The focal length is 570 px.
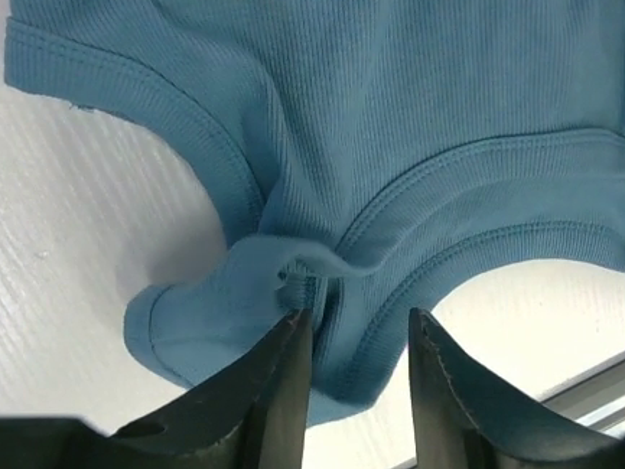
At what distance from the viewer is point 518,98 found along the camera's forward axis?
201 millimetres

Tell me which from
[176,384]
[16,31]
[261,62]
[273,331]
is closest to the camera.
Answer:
[273,331]

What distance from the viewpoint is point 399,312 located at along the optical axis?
239mm

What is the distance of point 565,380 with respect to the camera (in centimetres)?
29.6

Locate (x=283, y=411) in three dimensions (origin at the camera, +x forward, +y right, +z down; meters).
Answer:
(0.095, -0.005, 0.030)

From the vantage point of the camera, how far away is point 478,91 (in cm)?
19.8

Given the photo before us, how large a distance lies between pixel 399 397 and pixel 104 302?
0.462 feet

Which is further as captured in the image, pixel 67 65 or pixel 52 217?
pixel 52 217

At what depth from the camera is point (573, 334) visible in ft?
0.94

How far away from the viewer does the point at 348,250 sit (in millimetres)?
216

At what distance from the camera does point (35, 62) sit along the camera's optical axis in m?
0.17

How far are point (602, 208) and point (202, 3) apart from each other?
0.628 ft

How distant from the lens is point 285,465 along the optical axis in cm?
9.8

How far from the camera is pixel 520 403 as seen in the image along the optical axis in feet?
0.27

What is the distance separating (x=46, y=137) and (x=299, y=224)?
8.7cm

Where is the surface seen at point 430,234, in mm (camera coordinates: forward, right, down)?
(235, 50, 0)

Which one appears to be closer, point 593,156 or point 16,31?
point 16,31

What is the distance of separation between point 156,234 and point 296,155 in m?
0.06

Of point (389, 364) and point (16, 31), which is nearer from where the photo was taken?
point (16, 31)

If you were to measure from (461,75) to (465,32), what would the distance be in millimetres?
15

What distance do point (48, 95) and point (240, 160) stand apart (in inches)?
2.42

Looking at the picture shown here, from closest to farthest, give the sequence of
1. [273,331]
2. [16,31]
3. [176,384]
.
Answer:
[273,331] → [16,31] → [176,384]

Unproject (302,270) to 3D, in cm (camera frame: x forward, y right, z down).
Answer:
(20.1, -0.3, 1.3)
